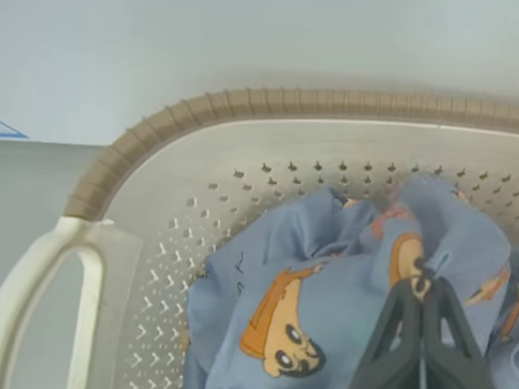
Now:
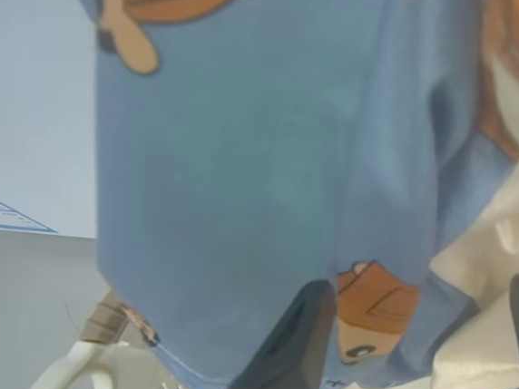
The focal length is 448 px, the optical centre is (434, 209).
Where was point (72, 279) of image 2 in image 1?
[49, 188]
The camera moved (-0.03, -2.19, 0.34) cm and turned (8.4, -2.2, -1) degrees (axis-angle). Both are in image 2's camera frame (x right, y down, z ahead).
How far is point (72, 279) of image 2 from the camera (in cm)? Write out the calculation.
In image 1: (49, 188)
Lens distortion: too large to triangulate
Depth ≈ 28.8 cm
